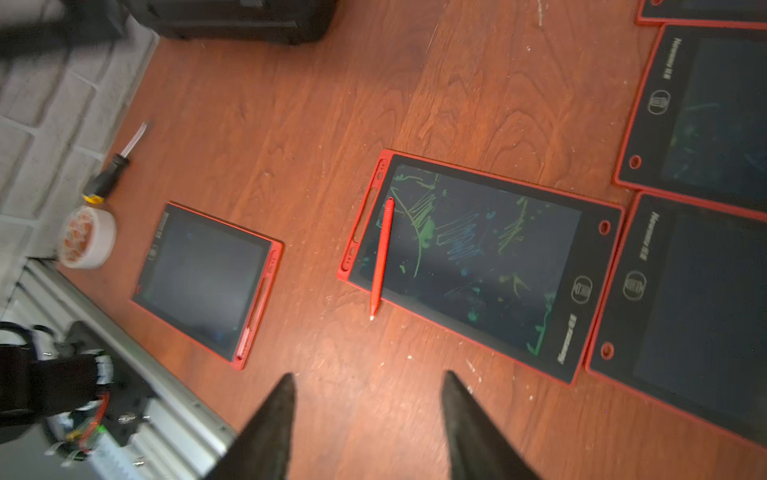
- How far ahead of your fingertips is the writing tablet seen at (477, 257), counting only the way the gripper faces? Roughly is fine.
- 6 inches
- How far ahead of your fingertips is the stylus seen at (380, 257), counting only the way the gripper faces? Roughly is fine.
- 7 inches
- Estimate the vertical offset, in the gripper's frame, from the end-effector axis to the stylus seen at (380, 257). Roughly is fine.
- down 2 inches
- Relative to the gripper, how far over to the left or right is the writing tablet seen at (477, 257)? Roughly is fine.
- right 4 inches
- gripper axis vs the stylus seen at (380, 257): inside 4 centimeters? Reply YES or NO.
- NO
